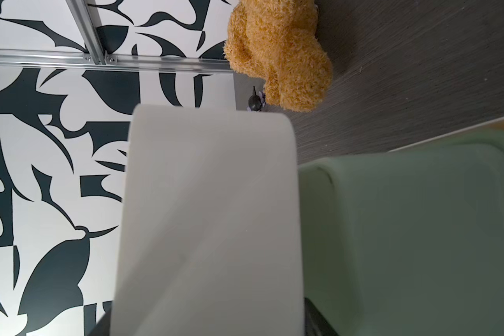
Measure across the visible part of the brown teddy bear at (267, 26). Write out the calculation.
Physical size ≈ 16.5 cm
Endpoints: (227, 37), (317, 13)
Size in the image = √((317 − 227)² + (37 − 13)²) = 93 px
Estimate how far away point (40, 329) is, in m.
0.680
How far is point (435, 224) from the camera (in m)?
0.112
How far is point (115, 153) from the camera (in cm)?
77.3
